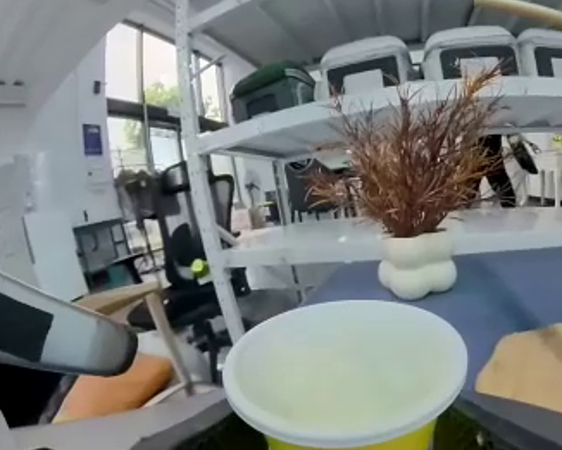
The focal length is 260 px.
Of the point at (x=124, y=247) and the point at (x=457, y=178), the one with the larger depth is the point at (x=124, y=247).
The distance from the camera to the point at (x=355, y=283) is 37cm.
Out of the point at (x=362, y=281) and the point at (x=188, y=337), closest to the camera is the point at (x=362, y=281).
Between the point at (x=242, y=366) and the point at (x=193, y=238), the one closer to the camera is the point at (x=242, y=366).
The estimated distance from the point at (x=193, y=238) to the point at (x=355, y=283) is 131cm.
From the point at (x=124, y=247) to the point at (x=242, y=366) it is 436cm.
